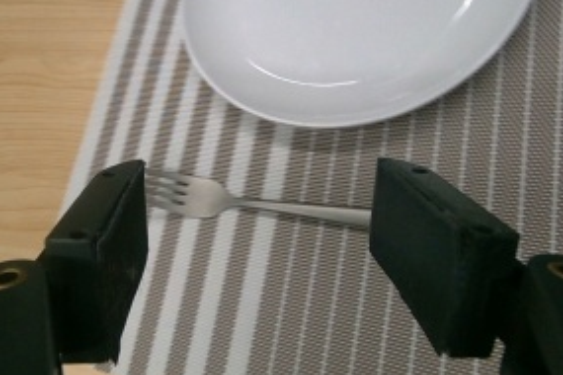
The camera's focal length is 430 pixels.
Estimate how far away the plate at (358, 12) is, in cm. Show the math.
Real span ≈ 18.4 cm
Edges: (184, 25), (516, 25)
Span in the image = 516 - 184 = 332 px
Depth = focal length · real span / span in the image = 430 · 18.4 / 332 = 23.8 cm
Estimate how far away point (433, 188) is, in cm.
8.2
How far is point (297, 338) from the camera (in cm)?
21.8
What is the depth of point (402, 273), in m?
0.087
